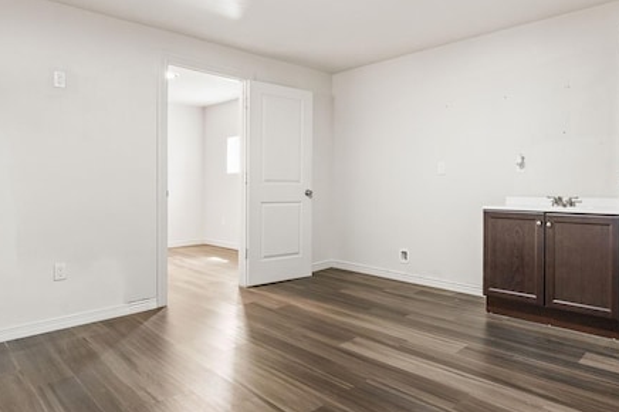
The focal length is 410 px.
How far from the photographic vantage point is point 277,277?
4476 millimetres

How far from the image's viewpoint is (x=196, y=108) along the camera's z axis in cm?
762

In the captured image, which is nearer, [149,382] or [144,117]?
[149,382]

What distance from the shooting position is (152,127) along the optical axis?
364 centimetres

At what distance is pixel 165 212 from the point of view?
12.3 feet

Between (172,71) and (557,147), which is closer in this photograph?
(557,147)

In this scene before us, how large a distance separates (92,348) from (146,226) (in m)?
1.12

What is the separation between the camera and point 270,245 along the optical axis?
4444 millimetres

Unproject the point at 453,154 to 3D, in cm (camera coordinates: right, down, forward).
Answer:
(141, -51, 383)

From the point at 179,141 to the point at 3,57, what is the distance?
4.46m

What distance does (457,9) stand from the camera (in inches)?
118

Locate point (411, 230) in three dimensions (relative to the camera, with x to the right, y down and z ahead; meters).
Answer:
(1.09, 0.26, 4.26)

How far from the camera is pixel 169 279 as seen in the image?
4786mm

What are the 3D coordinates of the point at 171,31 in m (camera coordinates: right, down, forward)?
(-1.21, -1.55, 3.71)

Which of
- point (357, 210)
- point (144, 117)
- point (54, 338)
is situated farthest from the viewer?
point (357, 210)

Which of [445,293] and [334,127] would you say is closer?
[445,293]

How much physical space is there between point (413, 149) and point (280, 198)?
1524 millimetres

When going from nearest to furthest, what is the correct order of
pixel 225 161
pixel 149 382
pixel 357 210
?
pixel 149 382 < pixel 357 210 < pixel 225 161

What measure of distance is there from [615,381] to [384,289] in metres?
2.21

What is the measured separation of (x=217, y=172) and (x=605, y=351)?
620 cm

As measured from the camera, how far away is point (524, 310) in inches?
117

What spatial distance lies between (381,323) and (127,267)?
2.11 metres

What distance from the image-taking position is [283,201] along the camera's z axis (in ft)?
14.9
